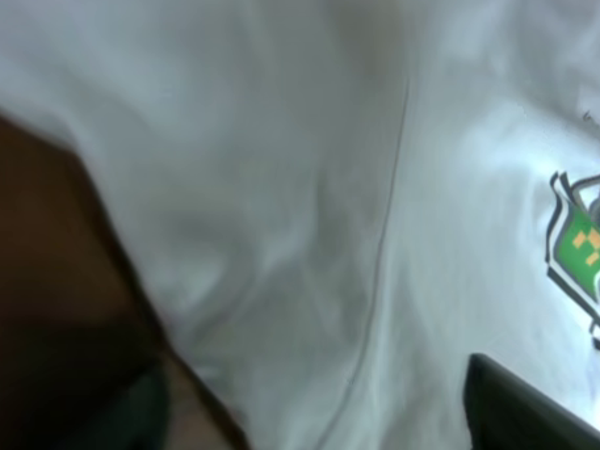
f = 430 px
Roughly how far is the spot at (112, 108) from the spot at (68, 354) in the actual scene in millimeters? Number only. Answer: 60
So how far away from us is the spot at (112, 108) in this picture in millimeters? Number only. Answer: 110
Compute the depth of the spot at (46, 67) in camera coordinates. Measure in millimeters. Number only. Answer: 103
